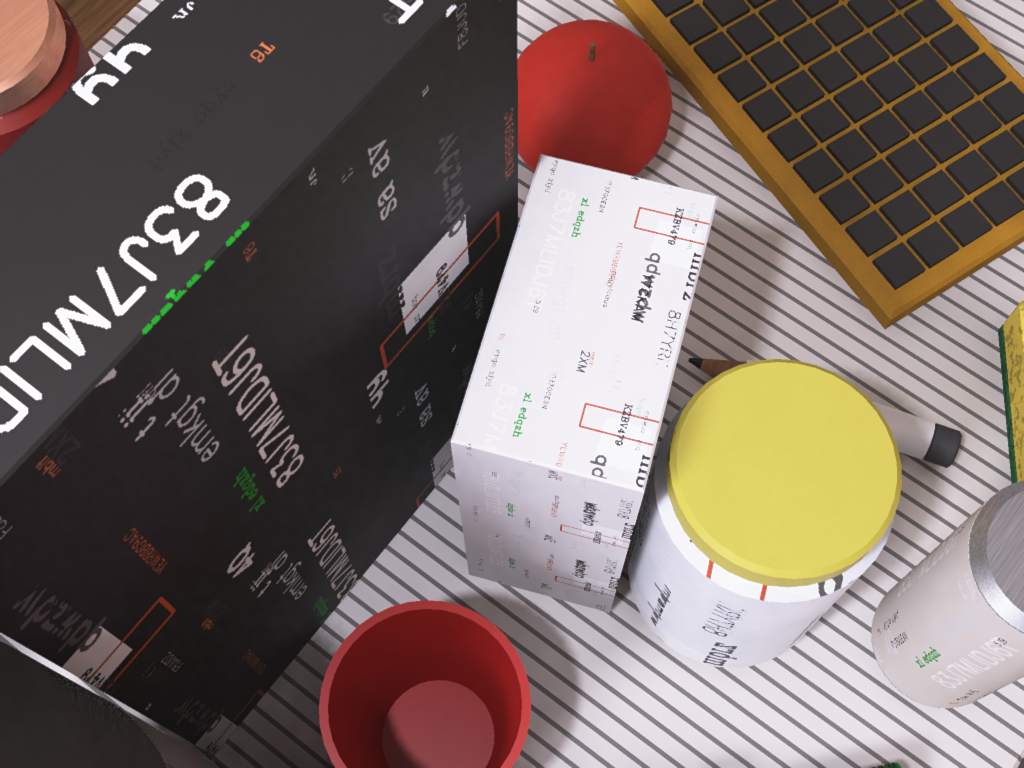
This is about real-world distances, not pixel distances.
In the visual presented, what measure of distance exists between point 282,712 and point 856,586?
0.774 ft

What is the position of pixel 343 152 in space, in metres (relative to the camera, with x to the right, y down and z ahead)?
(-0.039, -0.053, 0.308)

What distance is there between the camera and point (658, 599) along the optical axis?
49.4 centimetres

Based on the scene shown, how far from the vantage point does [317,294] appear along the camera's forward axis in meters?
0.343

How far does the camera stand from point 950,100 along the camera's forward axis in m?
0.614

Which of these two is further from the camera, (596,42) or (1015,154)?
(1015,154)

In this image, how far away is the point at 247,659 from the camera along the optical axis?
0.482 m

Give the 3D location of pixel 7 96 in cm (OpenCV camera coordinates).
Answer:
(-17.6, -10.0, 46.7)

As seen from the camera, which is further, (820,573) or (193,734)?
(193,734)

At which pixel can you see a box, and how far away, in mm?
[576, 378], 406 mm

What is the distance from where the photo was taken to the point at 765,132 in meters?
0.612

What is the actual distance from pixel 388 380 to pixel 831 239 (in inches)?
9.82

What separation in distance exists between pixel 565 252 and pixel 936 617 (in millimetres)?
178

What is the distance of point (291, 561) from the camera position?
1.500ft

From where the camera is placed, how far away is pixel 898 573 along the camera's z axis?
54.8 cm

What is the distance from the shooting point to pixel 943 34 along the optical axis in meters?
0.628

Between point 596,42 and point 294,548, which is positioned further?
point 596,42

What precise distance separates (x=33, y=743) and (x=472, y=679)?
0.248 m
